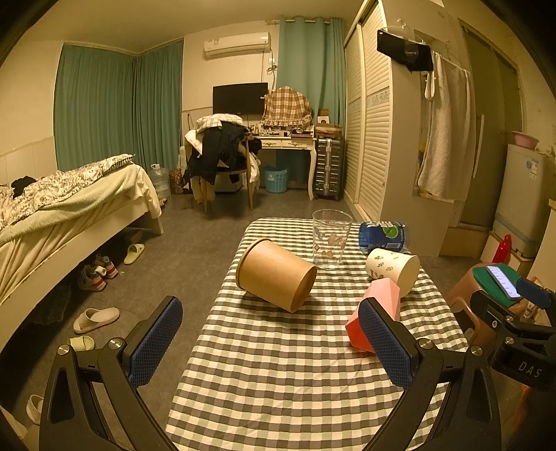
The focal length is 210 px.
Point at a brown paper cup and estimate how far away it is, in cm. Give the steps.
Pixel: (276, 274)
Opposite edges: (263, 299), (288, 250)
Apparent size = √((288 - 263)² + (299 - 250)²) = 55 px
Physical size ≈ 7.3 cm
Distance from the camera = focal length × physical size / apparent size = 210 × 7.3 / 55 = 27.9 cm
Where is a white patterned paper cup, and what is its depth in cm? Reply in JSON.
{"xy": [392, 268], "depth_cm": 28.1}
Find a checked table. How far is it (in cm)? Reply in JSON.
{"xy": [278, 364], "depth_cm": 21.0}
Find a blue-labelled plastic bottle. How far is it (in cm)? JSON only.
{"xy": [382, 236], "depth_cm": 39.0}
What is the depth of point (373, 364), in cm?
19.8
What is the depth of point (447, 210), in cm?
109.8
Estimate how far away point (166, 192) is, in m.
2.42
